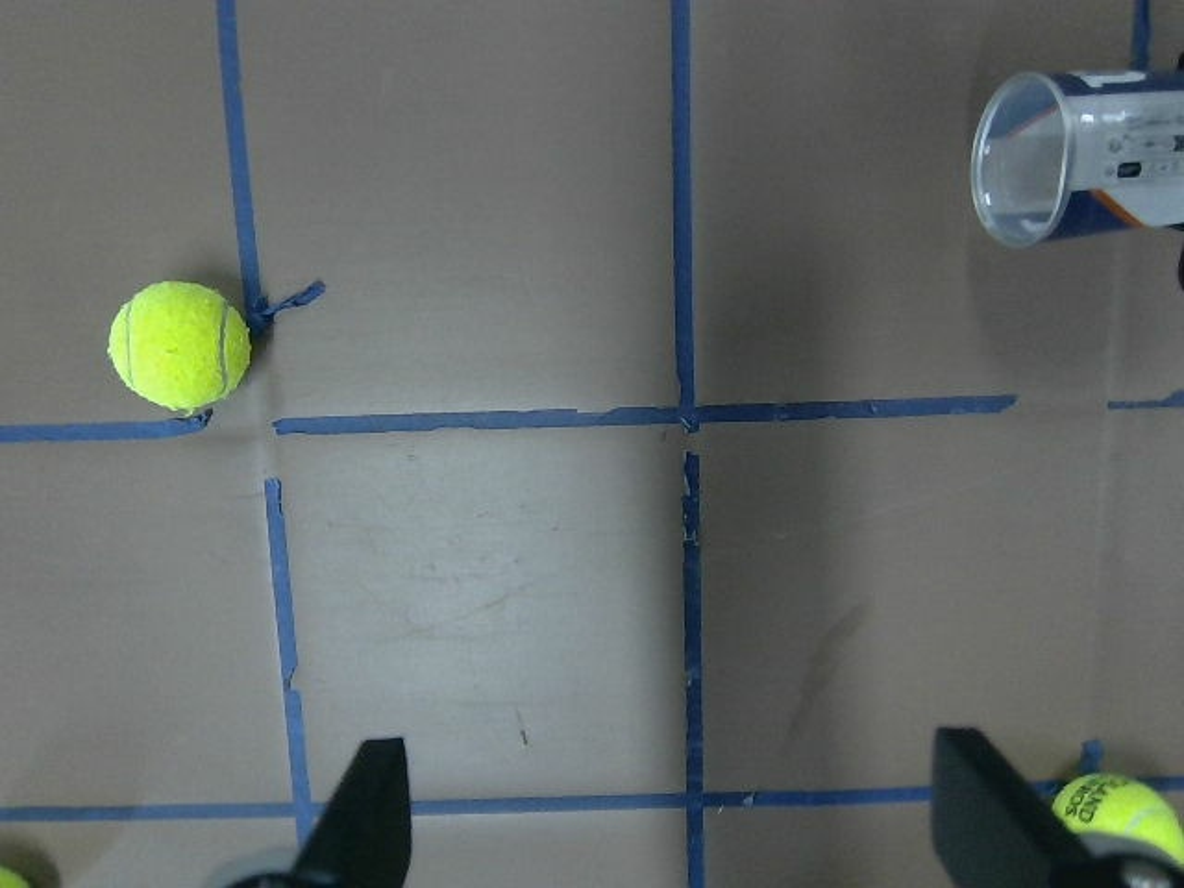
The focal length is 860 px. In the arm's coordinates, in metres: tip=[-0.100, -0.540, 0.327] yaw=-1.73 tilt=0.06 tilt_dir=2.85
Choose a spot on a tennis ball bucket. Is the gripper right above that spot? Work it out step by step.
Tennis ball bucket: pixel (1079, 152)
Spot straight below the gripper: (623, 451)
Offset right in the picture ≈ 0.188 m
Offset up in the picture ≈ 0.146 m
Picture right, in the arm's axes = (cos(yaw), sin(yaw)) = (cos(-1.73), sin(-1.73)) = (-0.159, -0.987)
Picture up, in the arm's axes = (-sin(yaw), cos(yaw)) = (0.987, -0.159)
Move = offset right × picture right + offset up × picture up = 0.188 × (-0.159, -0.987) + 0.146 × (0.987, -0.159) = (0.114, -0.209) m
Goal = tip + move = (-0.100, -0.540) + (0.114, -0.209) = (0.014, -0.749) m
Distance to move = √(0.114² + (-0.209)²) = 0.238 m
Lined up (within 0.02 m)? 0.238 ≥ 0.02, so no
